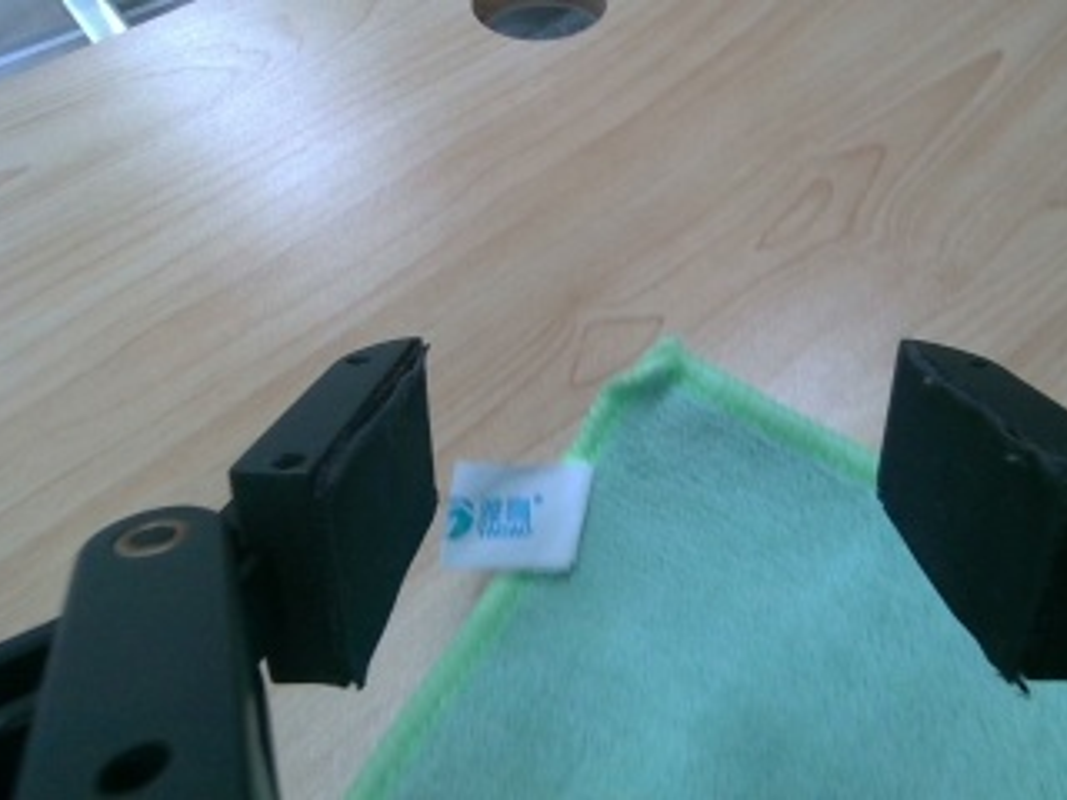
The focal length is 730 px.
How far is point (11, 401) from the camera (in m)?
0.17
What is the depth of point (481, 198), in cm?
21.1
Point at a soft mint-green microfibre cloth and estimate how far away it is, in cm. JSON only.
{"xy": [748, 661], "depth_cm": 14.7}
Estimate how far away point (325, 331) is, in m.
0.19
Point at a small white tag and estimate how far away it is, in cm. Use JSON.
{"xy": [518, 508], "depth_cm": 16.2}
